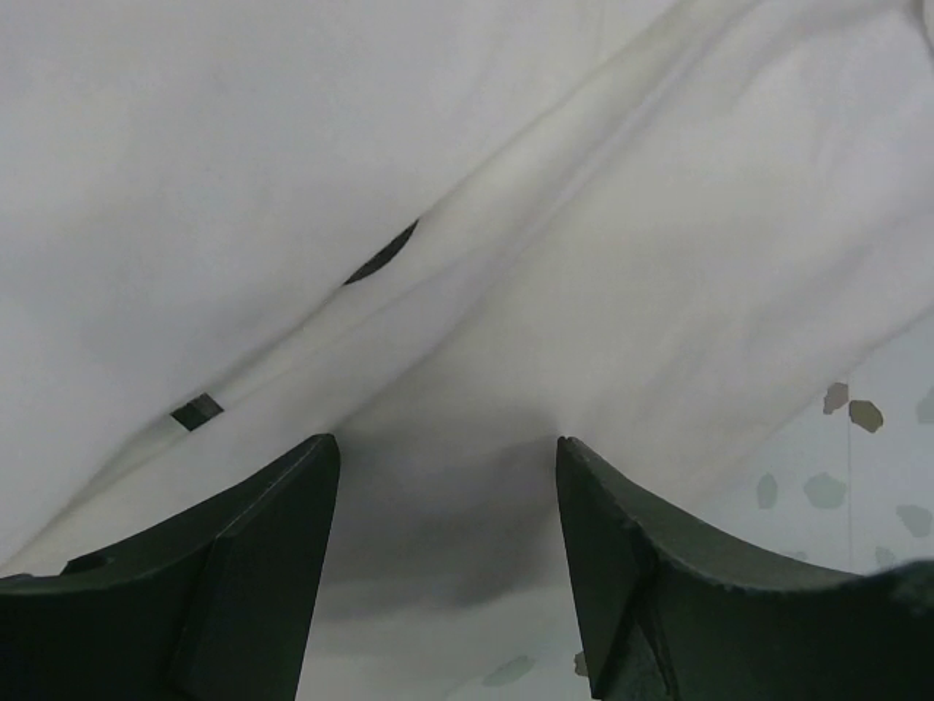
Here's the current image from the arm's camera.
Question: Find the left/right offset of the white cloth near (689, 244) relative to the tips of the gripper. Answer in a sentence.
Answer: Seen from the wrist camera, the white cloth near (689, 244) is offset from the fingertips by 6.8 centimetres to the right.

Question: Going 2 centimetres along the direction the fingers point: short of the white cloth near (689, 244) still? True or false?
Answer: True.

